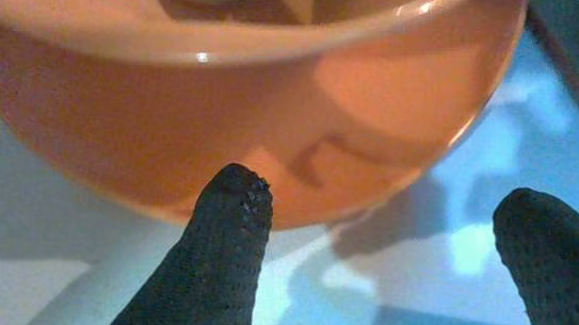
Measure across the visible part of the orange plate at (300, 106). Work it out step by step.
Actual size: about 14.9 cm
Opposite edges: (30, 145), (500, 78)
Size in the image = sqrt((500 - 30)^2 + (145 - 78)^2) = 475 px
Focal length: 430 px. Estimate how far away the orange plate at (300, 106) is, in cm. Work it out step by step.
Distance = focal length * actual size / size in the image = 430 * 14.9 / 475 = 13.5 cm
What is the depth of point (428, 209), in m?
0.140
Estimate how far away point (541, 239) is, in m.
0.083
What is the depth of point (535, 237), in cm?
8.5
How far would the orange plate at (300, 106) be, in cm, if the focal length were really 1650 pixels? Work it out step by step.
Distance = focal length * actual size / size in the image = 1650 * 14.9 / 475 = 51.8 cm
